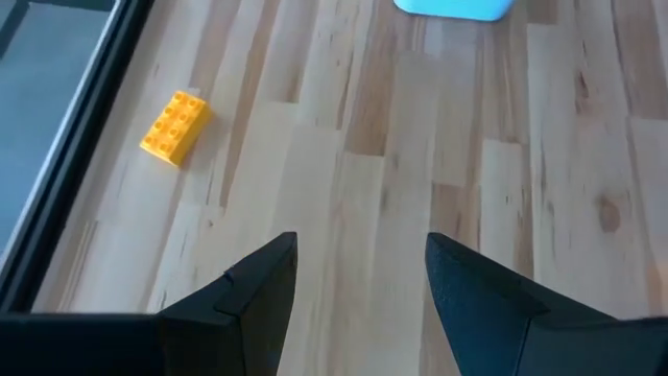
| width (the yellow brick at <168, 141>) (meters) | 0.036 |
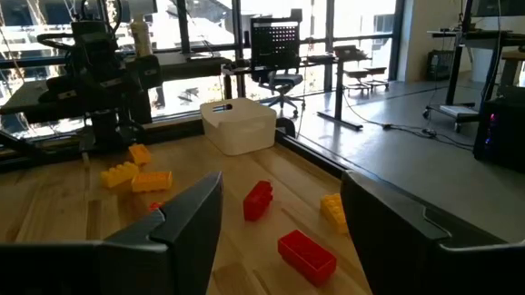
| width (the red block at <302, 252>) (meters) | 0.037 |
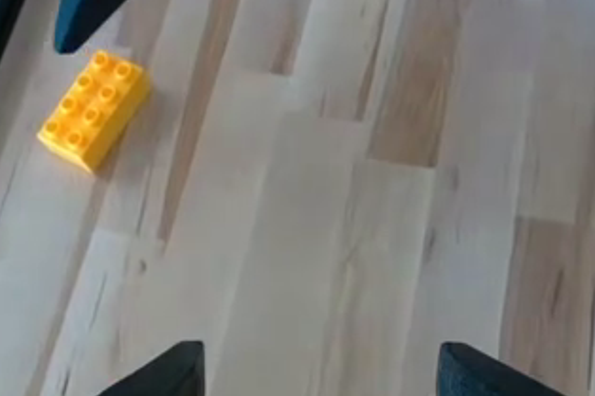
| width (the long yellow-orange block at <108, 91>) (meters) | 0.037 |
